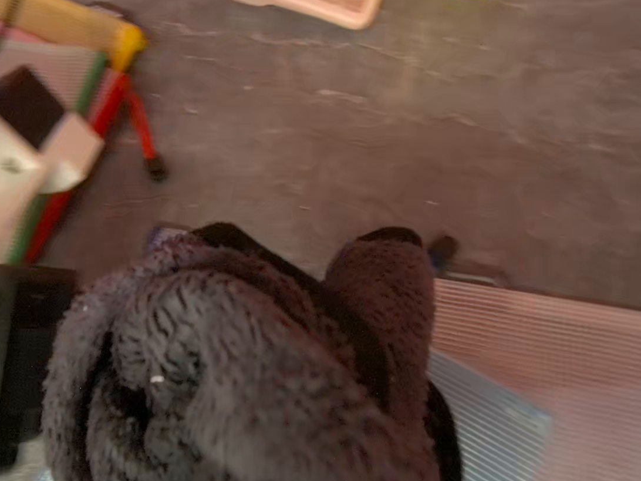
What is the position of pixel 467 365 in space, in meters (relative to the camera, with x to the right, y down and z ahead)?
(0.079, 0.065, 0.238)

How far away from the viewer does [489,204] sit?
0.873ft

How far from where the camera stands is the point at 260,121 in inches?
10.91

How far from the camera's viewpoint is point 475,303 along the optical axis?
0.816ft

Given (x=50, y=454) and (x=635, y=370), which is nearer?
(x=50, y=454)

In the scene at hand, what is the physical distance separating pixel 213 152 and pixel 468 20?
198 mm

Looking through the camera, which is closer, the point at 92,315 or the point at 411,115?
the point at 92,315

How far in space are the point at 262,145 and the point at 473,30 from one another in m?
0.164

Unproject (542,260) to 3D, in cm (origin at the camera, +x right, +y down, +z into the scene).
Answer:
(12.5, 1.1, 25.7)

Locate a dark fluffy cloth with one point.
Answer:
(270, 389)

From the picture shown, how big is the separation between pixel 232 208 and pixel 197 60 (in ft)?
0.382

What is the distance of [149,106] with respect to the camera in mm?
279

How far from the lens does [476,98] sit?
286 millimetres

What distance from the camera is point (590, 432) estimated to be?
23.2 cm

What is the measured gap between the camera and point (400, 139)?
0.907 ft

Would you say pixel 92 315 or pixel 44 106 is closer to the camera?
pixel 92 315

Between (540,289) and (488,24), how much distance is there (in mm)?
173

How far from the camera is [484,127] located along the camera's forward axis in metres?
0.281
